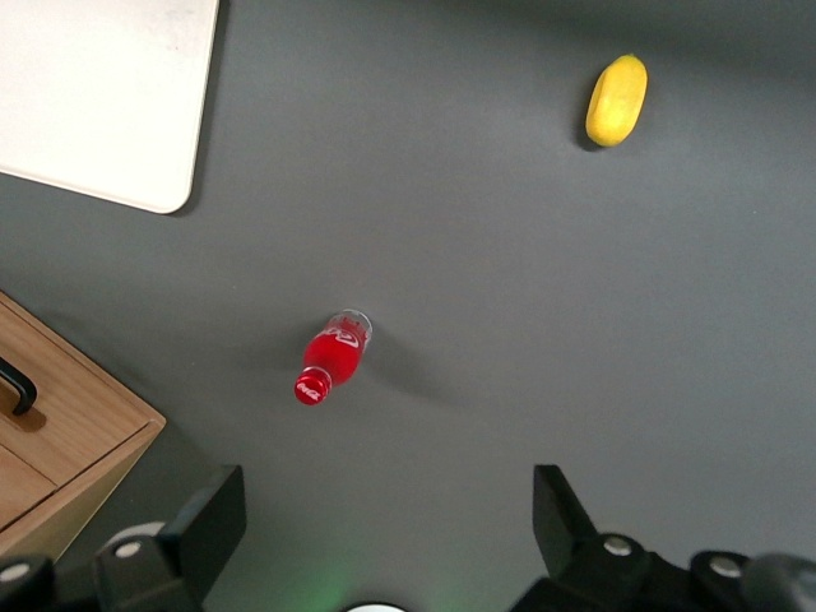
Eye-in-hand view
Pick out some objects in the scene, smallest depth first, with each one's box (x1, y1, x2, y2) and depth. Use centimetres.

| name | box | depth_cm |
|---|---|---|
| red plastic bottle | [295, 310, 372, 405] | 45.4 |
| wooden drawer cabinet | [0, 293, 164, 557] | 48.0 |
| yellow mango | [585, 55, 648, 147] | 48.5 |
| white rectangular board | [0, 0, 218, 213] | 53.9 |

